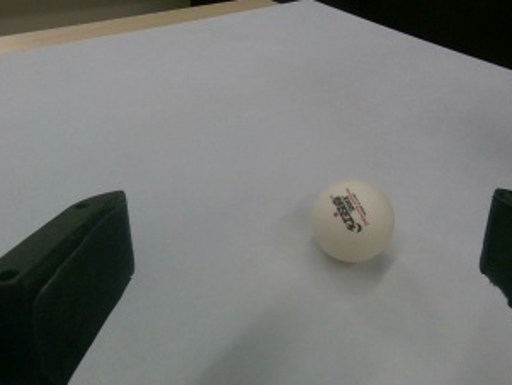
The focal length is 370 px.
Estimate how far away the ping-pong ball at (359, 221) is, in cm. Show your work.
Actual size: about 3.7 cm
Edge pixels: (312, 221), (393, 221)
Size in the image = 393 - 312 = 81 px
Depth = focal length * actual size / size in the image = 370 * 3.7 / 81 = 16.9 cm
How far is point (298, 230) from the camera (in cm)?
20.0
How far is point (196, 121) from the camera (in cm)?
26.9
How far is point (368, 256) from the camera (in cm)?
16.8
